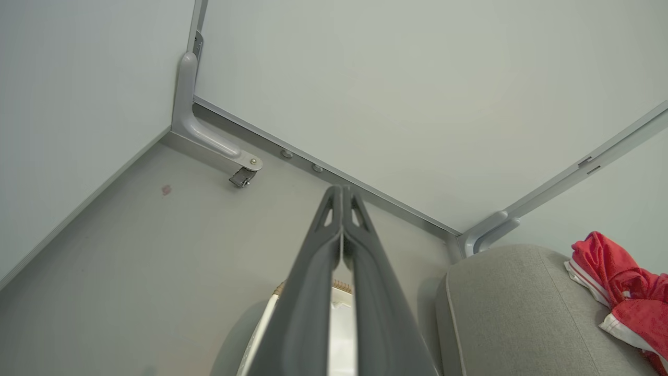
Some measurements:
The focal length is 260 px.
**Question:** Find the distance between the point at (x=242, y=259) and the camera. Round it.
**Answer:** About 0.53 m.

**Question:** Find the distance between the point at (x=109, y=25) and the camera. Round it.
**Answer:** About 0.27 m.

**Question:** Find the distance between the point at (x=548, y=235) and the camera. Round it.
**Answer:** About 0.86 m.

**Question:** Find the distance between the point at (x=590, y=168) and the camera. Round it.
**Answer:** About 0.68 m.

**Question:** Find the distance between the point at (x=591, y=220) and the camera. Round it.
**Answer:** About 0.79 m.

